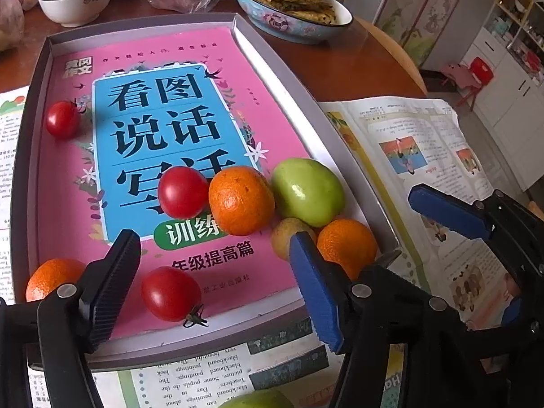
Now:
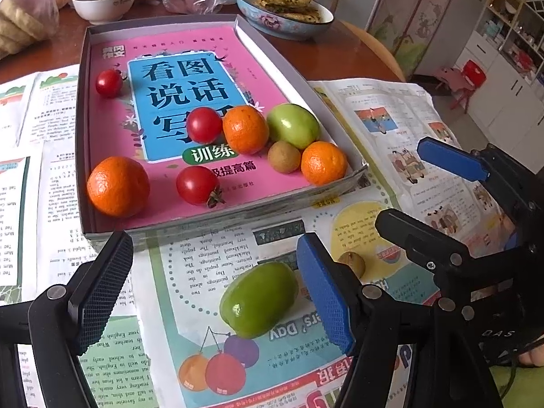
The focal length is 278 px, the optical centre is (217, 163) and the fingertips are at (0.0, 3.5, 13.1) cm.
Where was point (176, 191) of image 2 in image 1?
[141, 299]
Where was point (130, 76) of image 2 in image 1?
[93, 104]
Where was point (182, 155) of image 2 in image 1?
[153, 235]
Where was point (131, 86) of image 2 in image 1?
[93, 120]
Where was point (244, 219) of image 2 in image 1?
[233, 343]
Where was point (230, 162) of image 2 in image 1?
[219, 244]
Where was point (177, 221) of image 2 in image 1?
[143, 352]
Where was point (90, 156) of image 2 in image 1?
[38, 231]
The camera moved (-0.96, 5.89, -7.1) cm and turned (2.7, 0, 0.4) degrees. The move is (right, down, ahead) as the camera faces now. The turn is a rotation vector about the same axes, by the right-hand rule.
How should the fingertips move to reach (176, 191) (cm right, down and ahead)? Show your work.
In image 1: (141, 299)
Lens distortion: large, but it has little effect on this depth
With the camera's turn undone = (141, 299) rotated by (-2.7, 0, -0.4) degrees = (140, 316)
Shift in y = 316 − 191 = 125 px
Pixels from centre = 316 − 163 = 153 px
Depth = (focal length × move down − pixels from centre × move ahead) ÷ shift = (278 × 5.89 − 153 × (-7.1)) ÷ 125 = (1637.42 − (-1086.3)) ÷ 125 = 2723.72 ÷ 125 = 21.8 cm
Right of the camera = (x − centre x) × depth ÷ focal length = (176 − 217) × 21.8 ÷ 278 = -3.2 cm
Down from the camera = (y − centre y) × depth ÷ focal length = (191 − 163) × 21.8 ÷ 278 = 2.2 cm
Offset = (right, down, depth) − fingertips = (-3.2, 2.2, 21.8) − (0.0, 3.5, 13.1) = (-3.2, -1.3, 8.7) cm
Is that point where the fingertips would close? no
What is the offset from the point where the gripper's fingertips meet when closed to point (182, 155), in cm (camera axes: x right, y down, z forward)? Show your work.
In image 1: (153, 235)
Lens distortion: small
With the camera's turn undone = (153, 235) rotated by (-2.7, 0, -0.4) degrees = (153, 250)
Shift in y = 250 − 155 = 95 px
Pixels from centre = 250 − 163 = 87 px
Depth = (focal length × move down − pixels from centre × move ahead) ÷ shift = (278 × 5.89 − 87 × (-7.1)) ÷ 95 = (1637.42 − (-617.7)) ÷ 95 = 2255.12 ÷ 95 = 23.7 cm
Right of the camera = (x − centre x) × depth ÷ focal length = (182 − 217) × 23.7 ÷ 278 = -3.0 cm
Down from the camera = (y − centre y) × depth ÷ focal length = (155 − 163) × 23.7 ÷ 278 = -0.7 cm
Offset = (right, down, depth) − fingertips = (-3.0, -0.7, 23.7) − (0.0, 3.5, 13.1) = (-3.0, -4.2, 10.6) cm
Is that point where the fingertips would close? no
